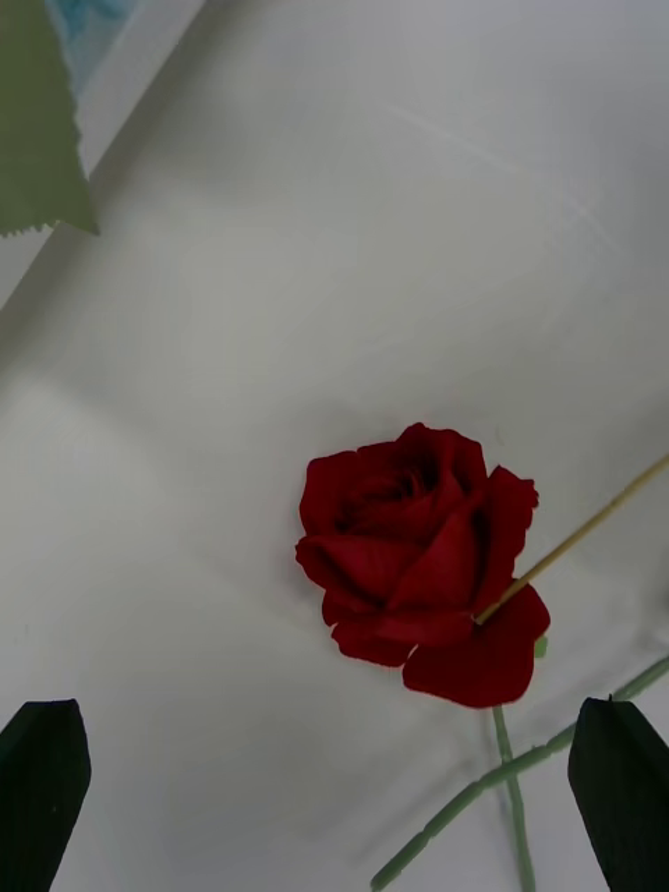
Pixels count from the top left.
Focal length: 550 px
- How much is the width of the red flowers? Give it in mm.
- about 66 mm
